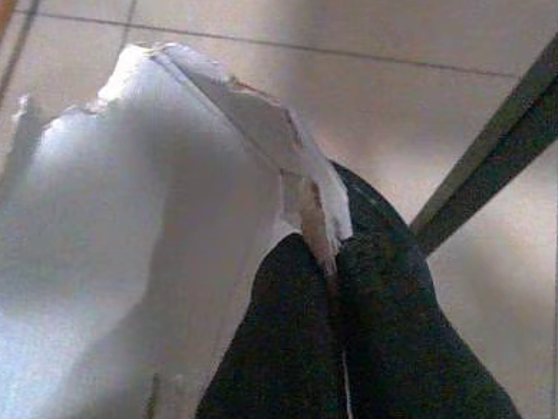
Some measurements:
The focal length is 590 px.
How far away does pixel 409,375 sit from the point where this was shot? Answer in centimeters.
Looks like 6.1 cm.
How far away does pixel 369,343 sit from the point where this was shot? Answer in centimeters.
Looks like 6.6 cm.
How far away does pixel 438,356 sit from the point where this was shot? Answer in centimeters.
Looks like 6.2 cm.
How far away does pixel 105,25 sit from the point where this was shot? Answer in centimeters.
Looks like 71.1 cm.
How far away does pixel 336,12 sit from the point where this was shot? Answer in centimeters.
Looks like 71.6 cm.
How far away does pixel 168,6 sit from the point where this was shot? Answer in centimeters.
Looks like 72.2 cm.
